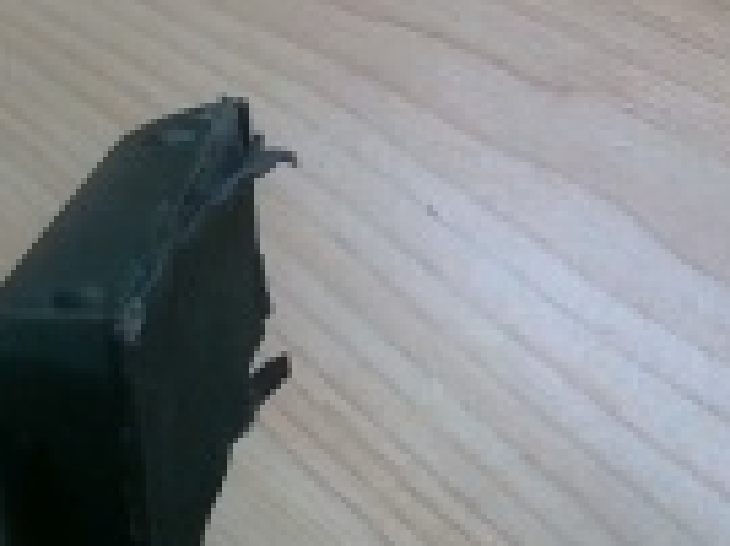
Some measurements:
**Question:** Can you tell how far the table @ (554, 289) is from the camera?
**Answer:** 20.1 centimetres

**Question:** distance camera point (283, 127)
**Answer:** 24.1 centimetres

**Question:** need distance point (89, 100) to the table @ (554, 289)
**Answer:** 12.0 centimetres

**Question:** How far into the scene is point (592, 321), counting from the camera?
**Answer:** 19.6 centimetres

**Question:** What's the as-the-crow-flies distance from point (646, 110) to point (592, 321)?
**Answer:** 4.2 centimetres

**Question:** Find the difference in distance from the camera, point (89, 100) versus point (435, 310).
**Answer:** 5.6 centimetres

